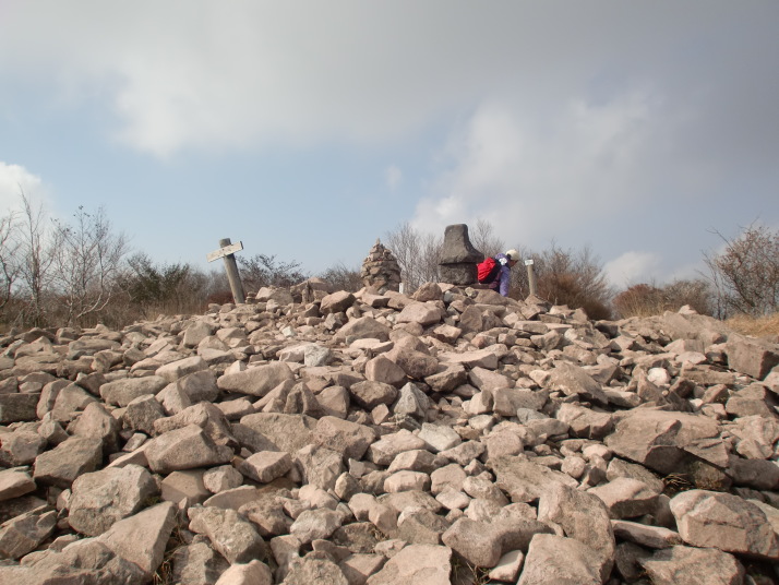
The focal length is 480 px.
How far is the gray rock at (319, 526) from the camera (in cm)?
243.2
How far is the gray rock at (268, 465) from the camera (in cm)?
290.2
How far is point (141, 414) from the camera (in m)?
3.33
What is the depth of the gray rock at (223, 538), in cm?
227.7
